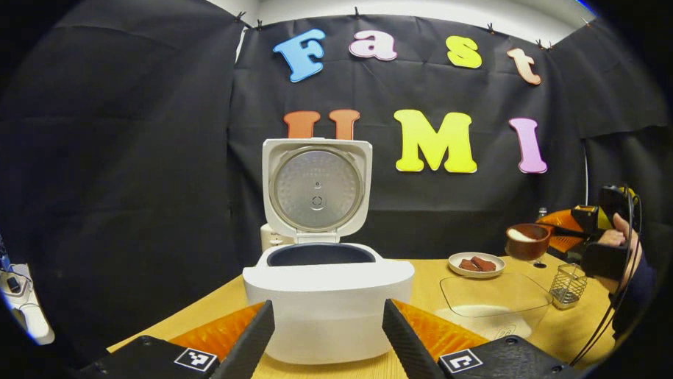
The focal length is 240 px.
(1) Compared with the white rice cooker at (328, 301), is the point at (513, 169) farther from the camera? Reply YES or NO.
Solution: YES
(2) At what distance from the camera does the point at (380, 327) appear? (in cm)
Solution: 23.6 cm
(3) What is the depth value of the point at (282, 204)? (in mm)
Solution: 470 mm
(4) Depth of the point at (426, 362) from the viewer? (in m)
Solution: 0.064 m
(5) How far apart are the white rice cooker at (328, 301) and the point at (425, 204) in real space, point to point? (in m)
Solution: 0.714 m
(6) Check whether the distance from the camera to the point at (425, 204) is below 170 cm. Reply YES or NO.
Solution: YES
